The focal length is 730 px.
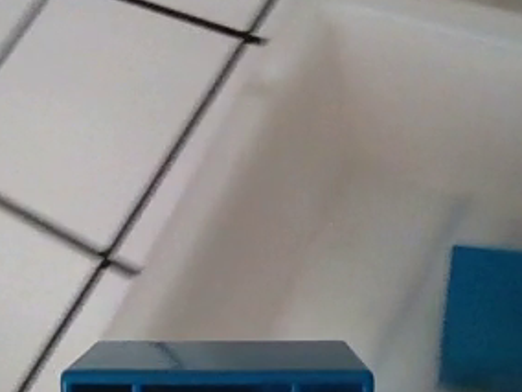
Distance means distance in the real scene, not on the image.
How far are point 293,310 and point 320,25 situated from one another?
0.093 meters

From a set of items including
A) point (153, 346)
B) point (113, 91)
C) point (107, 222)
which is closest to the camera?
point (153, 346)

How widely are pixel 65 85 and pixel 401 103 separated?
0.154 m

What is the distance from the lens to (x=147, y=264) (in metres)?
0.159

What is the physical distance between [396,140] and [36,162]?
0.470 feet

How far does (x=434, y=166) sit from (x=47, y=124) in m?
0.154

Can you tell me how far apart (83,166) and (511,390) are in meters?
0.167

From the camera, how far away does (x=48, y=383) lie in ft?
0.779

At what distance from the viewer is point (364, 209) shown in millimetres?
237

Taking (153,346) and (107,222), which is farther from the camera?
(107,222)

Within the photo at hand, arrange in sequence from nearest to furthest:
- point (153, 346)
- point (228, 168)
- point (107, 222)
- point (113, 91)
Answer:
point (153, 346) < point (228, 168) < point (107, 222) < point (113, 91)

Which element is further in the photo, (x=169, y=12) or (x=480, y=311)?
(x=169, y=12)

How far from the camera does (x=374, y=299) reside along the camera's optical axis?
0.737 feet

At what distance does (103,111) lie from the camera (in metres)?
0.282

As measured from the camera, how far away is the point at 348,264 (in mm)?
231

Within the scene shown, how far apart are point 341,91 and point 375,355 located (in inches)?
3.13

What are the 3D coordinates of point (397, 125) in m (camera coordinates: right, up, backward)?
(0.037, 0.019, -0.203)

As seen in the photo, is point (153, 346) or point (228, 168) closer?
point (153, 346)

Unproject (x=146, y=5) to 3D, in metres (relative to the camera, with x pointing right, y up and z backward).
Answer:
(-0.048, 0.079, -0.303)

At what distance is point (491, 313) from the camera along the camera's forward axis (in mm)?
183

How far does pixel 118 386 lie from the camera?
6.9 centimetres

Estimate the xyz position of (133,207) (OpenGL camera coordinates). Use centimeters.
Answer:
(-4.6, -0.4, -26.0)

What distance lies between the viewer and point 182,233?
161 millimetres
